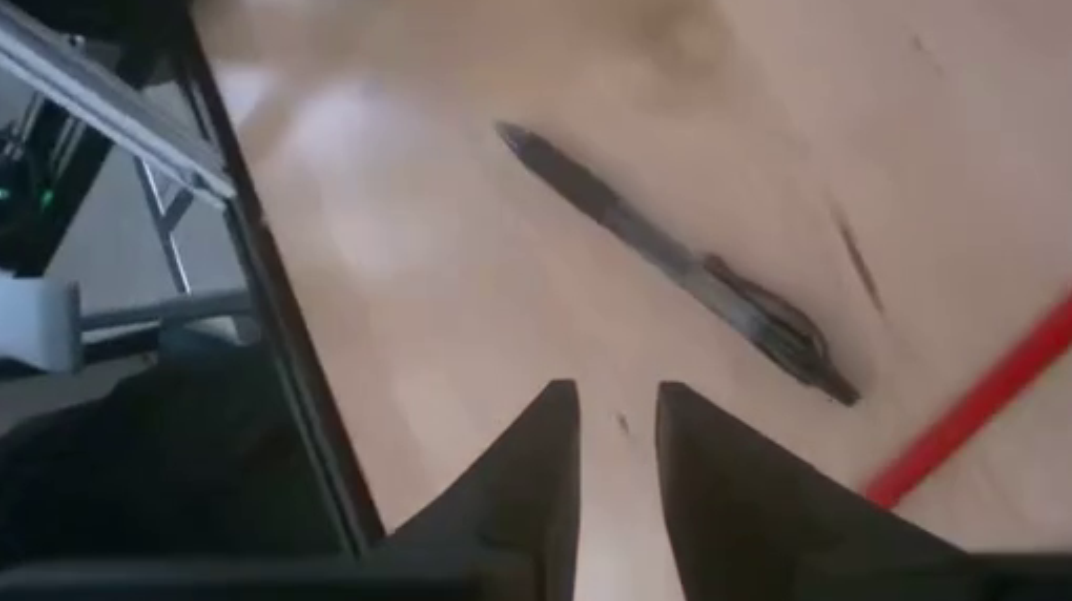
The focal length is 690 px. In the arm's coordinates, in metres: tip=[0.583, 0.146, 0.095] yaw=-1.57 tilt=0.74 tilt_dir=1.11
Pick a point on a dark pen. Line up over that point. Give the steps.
Dark pen: at (776, 326)
Where the gripper would land: (817, 360)
Gap right in the image: about -0.010 m
Gap up in the image: about 0.008 m
Image right, in the arm's axes = (cos(yaw), sin(yaw)) = (cos(-1.57), sin(-1.57)) = (0.001, -1.000)
Image up, in the arm's axes = (-sin(yaw), cos(yaw)) = (1.000, 0.001)
Move = gap right * image right + gap up * image up = -0.010 * (0.001, -1.000) + 0.008 * (1.000, 0.001) = (0.008, 0.010) m
Target = tip + move = (0.583, 0.146) + (0.008, 0.010) = (0.591, 0.156) m
Distance to move = sqrt(0.008^2 + 0.010^2) = 0.013 m
Lined up before the move (within 0.02 m)? 0.013 < 0.02, so yes
